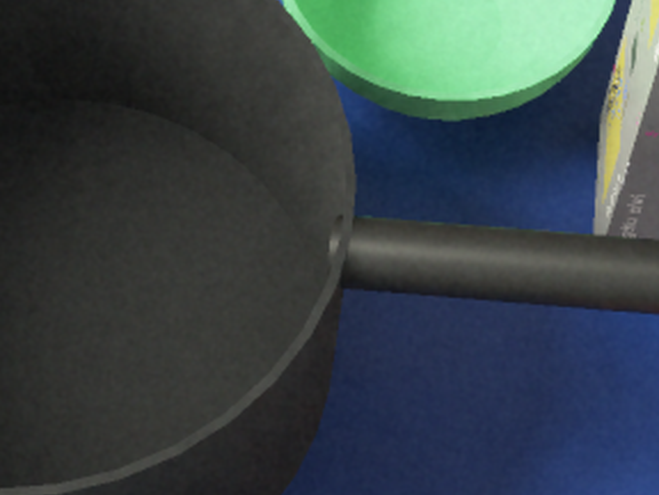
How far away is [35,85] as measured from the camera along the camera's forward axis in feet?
2.568

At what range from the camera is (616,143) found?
0.730 meters

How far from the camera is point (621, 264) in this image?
0.627 metres

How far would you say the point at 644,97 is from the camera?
0.663m

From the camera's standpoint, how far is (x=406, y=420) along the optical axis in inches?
29.26

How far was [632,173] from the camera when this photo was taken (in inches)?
27.30

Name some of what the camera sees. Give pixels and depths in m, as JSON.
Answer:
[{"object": "pot", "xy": [90, 253], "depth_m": 0.764}]

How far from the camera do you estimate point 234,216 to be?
0.772 metres
